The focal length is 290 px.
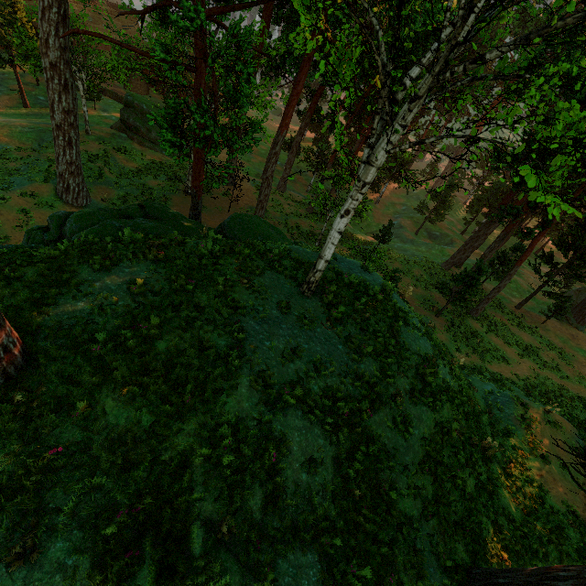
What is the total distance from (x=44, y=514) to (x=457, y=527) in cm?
1121

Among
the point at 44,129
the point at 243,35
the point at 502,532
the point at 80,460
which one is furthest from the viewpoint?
the point at 44,129

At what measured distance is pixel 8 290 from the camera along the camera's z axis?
22.7 ft

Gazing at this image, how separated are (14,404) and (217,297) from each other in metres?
4.96

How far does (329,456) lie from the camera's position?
792 centimetres

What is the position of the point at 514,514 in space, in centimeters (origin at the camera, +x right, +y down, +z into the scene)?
(883, 883, 1170)

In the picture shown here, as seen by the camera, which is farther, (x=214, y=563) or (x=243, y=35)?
(x=243, y=35)

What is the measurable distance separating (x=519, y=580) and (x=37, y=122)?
47.8m

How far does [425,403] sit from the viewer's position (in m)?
10.3

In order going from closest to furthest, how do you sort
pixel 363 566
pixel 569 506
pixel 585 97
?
pixel 363 566
pixel 569 506
pixel 585 97

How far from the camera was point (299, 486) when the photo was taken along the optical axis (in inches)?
280

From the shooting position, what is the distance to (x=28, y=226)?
1858cm

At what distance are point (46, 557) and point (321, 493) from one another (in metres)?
5.50

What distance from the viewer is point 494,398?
1792 centimetres

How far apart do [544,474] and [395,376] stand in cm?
1128

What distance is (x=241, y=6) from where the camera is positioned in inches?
419

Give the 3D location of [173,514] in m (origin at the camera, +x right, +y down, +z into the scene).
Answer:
(-2.29, 4.24, 5.62)

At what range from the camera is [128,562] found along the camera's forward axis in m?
4.72

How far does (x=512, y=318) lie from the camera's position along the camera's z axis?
3011cm

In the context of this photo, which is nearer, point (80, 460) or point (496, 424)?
point (80, 460)

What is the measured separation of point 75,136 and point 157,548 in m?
23.2

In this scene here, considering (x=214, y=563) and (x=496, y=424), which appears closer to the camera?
(x=214, y=563)

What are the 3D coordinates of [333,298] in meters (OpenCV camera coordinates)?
(1.55, 0.19, 11.12)
